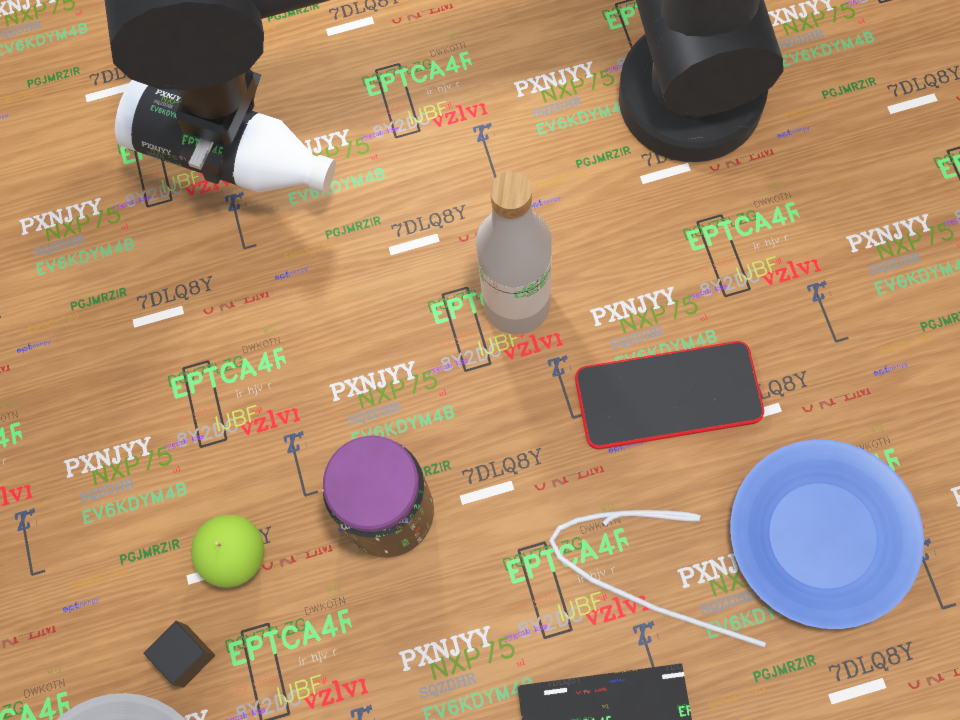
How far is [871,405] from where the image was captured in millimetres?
1086

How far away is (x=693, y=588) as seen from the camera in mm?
1045

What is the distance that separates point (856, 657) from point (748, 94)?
0.477 m

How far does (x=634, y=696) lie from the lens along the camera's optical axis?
1011mm

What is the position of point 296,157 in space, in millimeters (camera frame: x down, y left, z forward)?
(-171, 155, 1069)

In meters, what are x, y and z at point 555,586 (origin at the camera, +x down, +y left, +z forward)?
(0.188, -0.063, 1.051)

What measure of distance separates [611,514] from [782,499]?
144 millimetres

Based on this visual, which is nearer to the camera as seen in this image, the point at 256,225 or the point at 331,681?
the point at 331,681

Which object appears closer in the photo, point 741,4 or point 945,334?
point 741,4

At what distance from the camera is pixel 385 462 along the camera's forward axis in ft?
3.172

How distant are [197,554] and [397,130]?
0.436 meters

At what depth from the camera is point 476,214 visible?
1159 millimetres

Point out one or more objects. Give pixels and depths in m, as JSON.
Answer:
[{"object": "block", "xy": [179, 654], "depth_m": 1.013}]

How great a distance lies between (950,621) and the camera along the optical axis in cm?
102.8

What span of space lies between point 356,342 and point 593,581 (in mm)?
296

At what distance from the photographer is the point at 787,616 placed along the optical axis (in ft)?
3.336

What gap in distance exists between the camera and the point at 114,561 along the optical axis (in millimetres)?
1075

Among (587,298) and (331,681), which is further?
(587,298)
